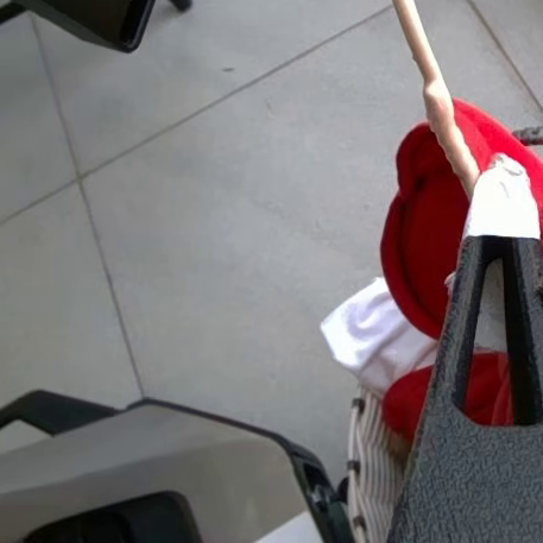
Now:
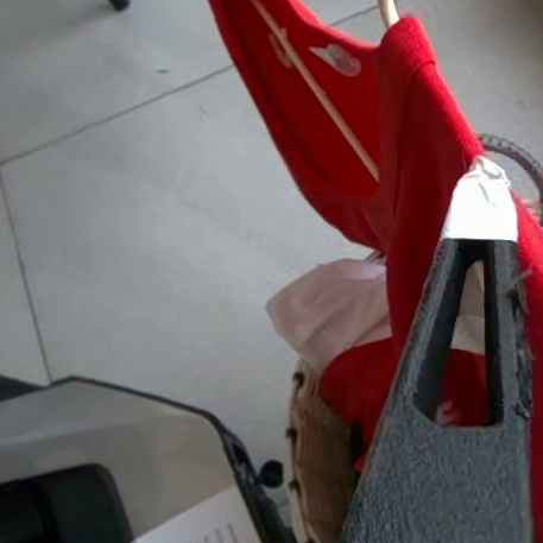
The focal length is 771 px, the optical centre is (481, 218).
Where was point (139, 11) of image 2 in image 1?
[202, 10]
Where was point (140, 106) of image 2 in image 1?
[208, 108]
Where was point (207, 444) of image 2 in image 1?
[277, 469]
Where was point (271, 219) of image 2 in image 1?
[343, 215]
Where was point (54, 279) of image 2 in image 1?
[138, 290]
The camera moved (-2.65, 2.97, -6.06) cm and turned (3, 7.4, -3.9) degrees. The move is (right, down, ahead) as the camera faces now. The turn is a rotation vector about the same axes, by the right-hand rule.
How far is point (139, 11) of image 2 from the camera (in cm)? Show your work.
Match in image 1: (202, 10)
Lens distortion: small
With the camera's turn undone = (202, 10) rotated by (-3, -7.4, 3.9) degrees = (103, 20)
Disparity in x = 103 − 139 = -36 px
Pixels from centre = 103 − 481 = -378 px
Depth = (focal length × move right − pixels from centre × move ahead) / disparity = (771 × (-2.65) − (-378) × (-6.06)) / (-36) = (-2043.15 − 2290.68) / (-36) = -4333.83 / (-36) = 120.4 cm
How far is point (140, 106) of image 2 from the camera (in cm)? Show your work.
Match in image 1: (208, 108)
Lens distortion: small
With the camera's turn undone = (208, 108) rotated by (-3, -7.4, 3.9) degrees = (100, 121)
Disparity in x = 100 − 140 = -40 px
Pixels from centre = 100 − 481 = -381 px
Depth = (focal length × move right − pixels from centre × move ahead) / disparity = (771 × (-2.65) − (-381) × (-6.06)) / (-40) = (-2043.15 − 2308.86) / (-40) = -4352.01 / (-40) = 108.8 cm
